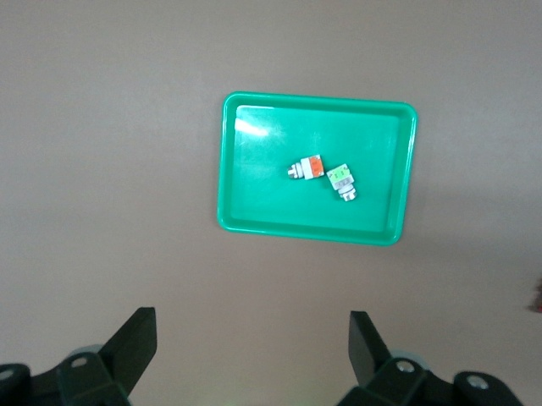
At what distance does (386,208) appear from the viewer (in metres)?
0.607

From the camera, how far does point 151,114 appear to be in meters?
0.613

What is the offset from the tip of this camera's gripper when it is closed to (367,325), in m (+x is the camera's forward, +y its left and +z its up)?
(-0.029, -0.049, 0.013)

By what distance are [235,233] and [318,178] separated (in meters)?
0.191

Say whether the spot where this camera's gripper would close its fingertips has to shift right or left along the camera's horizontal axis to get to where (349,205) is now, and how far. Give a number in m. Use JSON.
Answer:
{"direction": "right", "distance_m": 0.151}

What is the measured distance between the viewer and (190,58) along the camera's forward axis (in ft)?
1.940

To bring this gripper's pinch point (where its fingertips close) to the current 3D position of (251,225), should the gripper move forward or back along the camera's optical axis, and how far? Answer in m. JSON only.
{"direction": "forward", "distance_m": 0.456}

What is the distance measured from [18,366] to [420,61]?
2.115 ft

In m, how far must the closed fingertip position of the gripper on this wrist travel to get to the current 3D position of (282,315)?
0.520

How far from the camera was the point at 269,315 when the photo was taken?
26.07 inches

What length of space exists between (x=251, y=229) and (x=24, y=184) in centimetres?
47.0

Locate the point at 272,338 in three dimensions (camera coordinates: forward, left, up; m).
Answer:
(0.670, 0.003, -0.271)

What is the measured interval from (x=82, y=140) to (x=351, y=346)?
65.9 cm

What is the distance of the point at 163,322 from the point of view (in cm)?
68.2

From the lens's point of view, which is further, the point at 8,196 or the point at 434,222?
the point at 8,196

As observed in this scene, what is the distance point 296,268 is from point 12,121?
0.625 meters

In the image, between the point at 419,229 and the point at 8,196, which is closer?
the point at 419,229

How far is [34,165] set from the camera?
646 mm

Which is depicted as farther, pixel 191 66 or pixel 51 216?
pixel 51 216

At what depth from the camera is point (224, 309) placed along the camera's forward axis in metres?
0.667

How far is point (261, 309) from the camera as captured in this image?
0.661 metres

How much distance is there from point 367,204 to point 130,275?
1.619 feet

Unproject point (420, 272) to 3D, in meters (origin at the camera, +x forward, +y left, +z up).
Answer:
(0.625, -0.281, -0.127)

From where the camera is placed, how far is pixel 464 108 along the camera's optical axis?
57.1cm

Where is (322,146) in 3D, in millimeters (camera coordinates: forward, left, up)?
(599, -88, 109)
